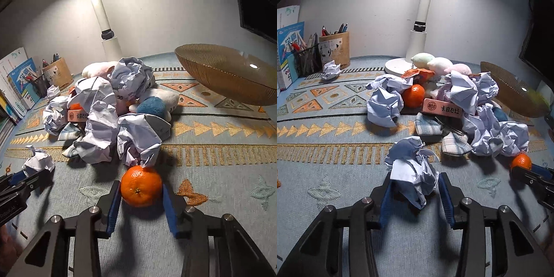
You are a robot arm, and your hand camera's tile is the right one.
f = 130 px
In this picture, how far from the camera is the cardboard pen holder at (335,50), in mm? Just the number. 254
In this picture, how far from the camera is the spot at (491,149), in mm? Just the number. 136
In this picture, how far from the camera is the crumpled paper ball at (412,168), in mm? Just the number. 109
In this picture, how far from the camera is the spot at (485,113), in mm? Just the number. 158
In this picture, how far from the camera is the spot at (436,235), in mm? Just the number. 102
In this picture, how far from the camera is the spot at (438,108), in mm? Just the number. 176
